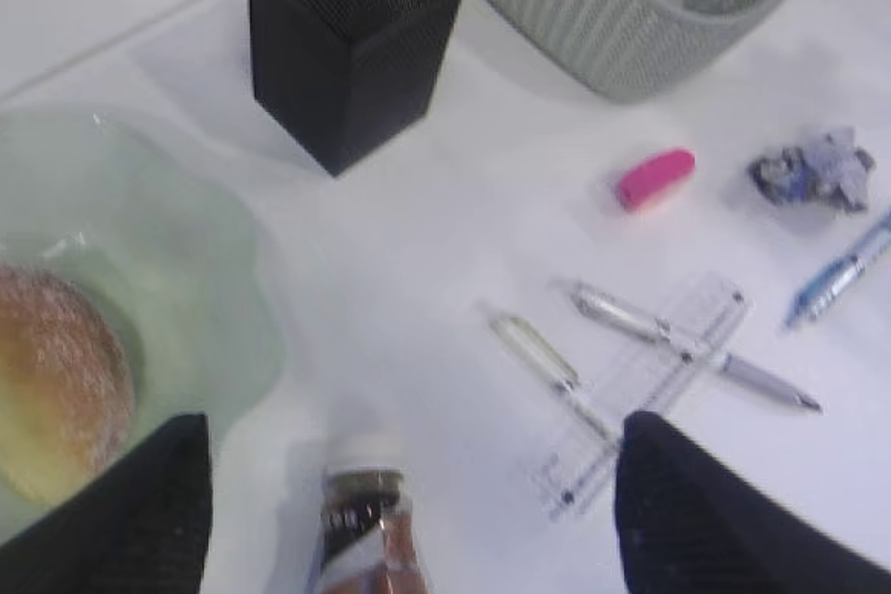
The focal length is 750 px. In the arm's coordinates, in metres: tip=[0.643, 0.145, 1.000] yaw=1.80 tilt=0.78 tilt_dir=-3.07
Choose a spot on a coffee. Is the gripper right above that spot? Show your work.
Coffee: at (370, 571)
Spot straight below the gripper: (333, 537)
Error right in the image ≈ 0.015 m
Error up in the image ≈ -0.013 m
Image right, in the arm's axes = (cos(yaw), sin(yaw)) = (cos(1.80), sin(1.80)) = (-0.227, 0.974)
Image up, in the arm's axes = (-sin(yaw), cos(yaw)) = (-0.974, -0.227)
Move = error right · image right + error up · image up = 0.015 · (-0.227, 0.974) + (-0.013) · (-0.974, -0.227) = (0.009, 0.018) m
New position = tip + move = (0.643, 0.145) + (0.009, 0.018) = (0.652, 0.163) m
Length of the move = √(0.009² + 0.018²) = 0.02012 m
Lined up (within 0.02 m)? 0.02012 ≥ 0.02, so no
